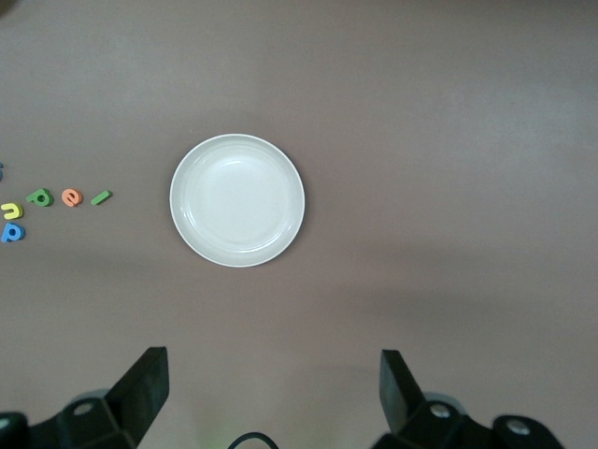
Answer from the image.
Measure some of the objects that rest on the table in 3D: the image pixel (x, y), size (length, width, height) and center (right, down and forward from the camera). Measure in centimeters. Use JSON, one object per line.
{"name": "white plate", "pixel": [236, 199], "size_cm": [19.5, 19.4, 1.8], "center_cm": [-9.2, -3.3, 55.1]}

